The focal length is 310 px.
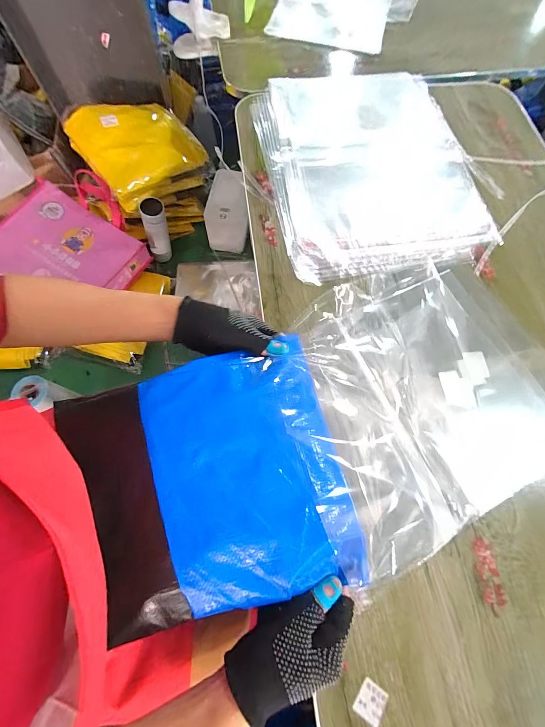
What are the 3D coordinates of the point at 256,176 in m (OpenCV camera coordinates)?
(-0.030, -0.336, 0.550)

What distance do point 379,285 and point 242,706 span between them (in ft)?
1.610

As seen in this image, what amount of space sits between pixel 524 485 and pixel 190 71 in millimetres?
1396

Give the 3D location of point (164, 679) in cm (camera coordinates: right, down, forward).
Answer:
(-12.0, 35.0, 35.4)

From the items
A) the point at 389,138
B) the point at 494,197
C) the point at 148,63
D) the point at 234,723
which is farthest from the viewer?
the point at 148,63

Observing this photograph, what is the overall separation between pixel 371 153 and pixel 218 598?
73.3 cm

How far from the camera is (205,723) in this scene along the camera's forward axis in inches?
9.81

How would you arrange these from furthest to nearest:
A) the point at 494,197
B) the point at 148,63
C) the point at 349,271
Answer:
the point at 148,63 → the point at 494,197 → the point at 349,271

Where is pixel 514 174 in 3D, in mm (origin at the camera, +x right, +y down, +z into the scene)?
(457, -357, 585)

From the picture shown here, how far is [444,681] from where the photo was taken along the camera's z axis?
33.1 cm

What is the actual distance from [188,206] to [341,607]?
3.400ft

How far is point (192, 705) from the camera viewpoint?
10.29 inches

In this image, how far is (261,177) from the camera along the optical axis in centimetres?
54.7

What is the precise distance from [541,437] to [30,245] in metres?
1.150

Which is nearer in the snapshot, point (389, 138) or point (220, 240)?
point (389, 138)

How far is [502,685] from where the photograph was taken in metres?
0.333

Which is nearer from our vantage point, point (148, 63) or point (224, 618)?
point (224, 618)

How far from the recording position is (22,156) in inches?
31.15

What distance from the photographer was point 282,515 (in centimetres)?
28.6

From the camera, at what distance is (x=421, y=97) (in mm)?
642

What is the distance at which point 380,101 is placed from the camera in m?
0.645

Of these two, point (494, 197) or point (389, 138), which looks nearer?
point (494, 197)

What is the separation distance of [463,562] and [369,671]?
15.3 centimetres
